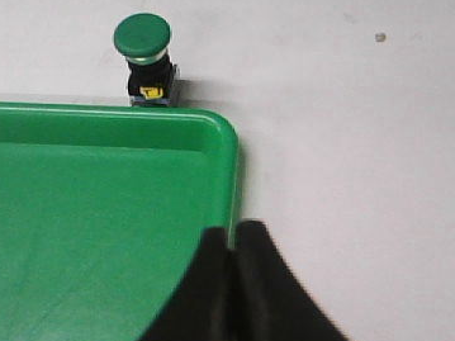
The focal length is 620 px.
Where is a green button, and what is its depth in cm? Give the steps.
Pixel: (143, 33)
Opposite edges: (114, 35), (170, 35)
Size in pixels = 170 - 114 = 56 px
Real size: about 3.6 cm
Depth = focal length * real size / size in pixels = 620 * 3.6 / 56 = 39.9 cm
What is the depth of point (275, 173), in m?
0.430
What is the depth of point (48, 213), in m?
0.419
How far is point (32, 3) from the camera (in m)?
0.542
